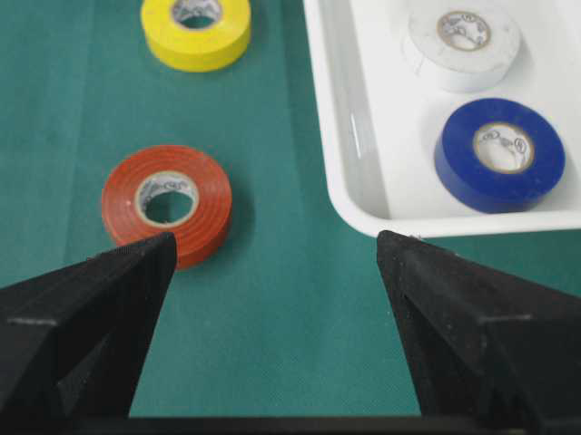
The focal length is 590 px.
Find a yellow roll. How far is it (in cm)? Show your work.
Location: (211, 47)
Edge pixels: (145, 35), (250, 35)
Apparent span = 250 − 145 = 105 px
Actual span ≈ 6.9 cm
Distance from the camera = focal length × actual span / apparent span = 590 × 6.9 / 105 = 38.8 cm
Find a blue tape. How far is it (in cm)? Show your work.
Location: (488, 190)
Edge pixels: (442, 132), (557, 183)
Apparent span = √((557 − 442)² + (183 − 132)²) = 126 px
Actual span ≈ 7.2 cm
Distance from the camera = focal length × actual span / apparent span = 590 × 7.2 / 126 = 33.7 cm
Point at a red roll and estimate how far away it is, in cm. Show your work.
Location: (160, 169)
Edge pixels: (108, 178), (228, 225)
Apparent span = √((228 − 108)² + (225 − 178)²) = 129 px
Actual span ≈ 7.4 cm
Distance from the camera = focal length × actual span / apparent span = 590 × 7.4 / 129 = 33.8 cm
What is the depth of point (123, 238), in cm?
31.7
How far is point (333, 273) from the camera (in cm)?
33.3
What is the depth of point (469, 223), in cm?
30.6
